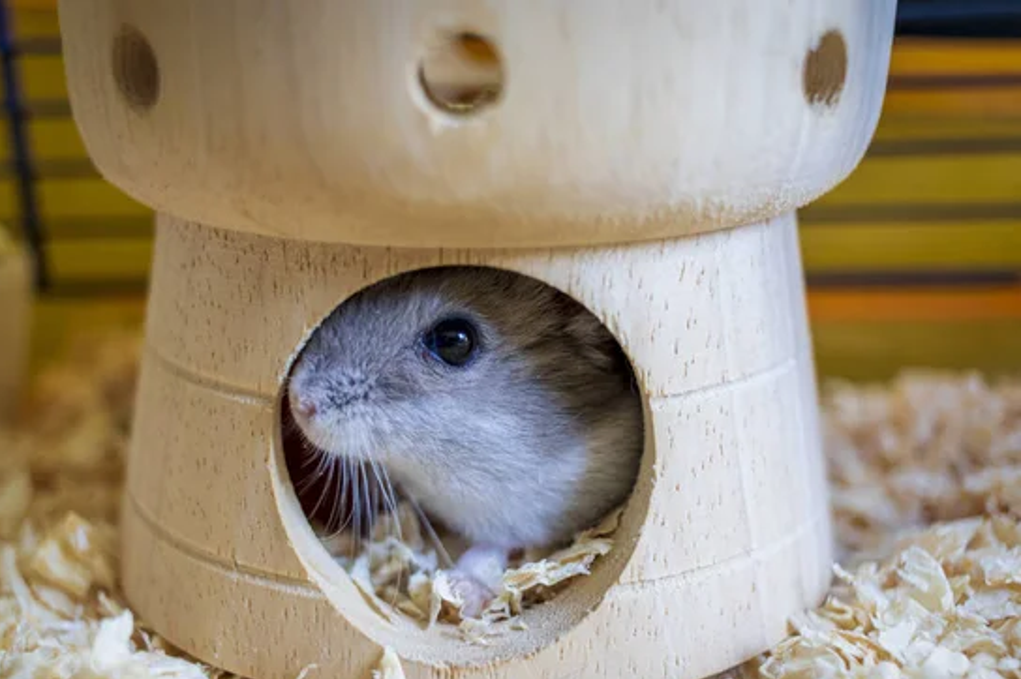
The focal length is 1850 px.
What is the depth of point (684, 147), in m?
0.182
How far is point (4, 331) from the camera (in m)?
0.282
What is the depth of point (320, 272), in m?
0.194
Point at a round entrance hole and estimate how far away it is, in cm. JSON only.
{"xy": [462, 458], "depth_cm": 21.2}
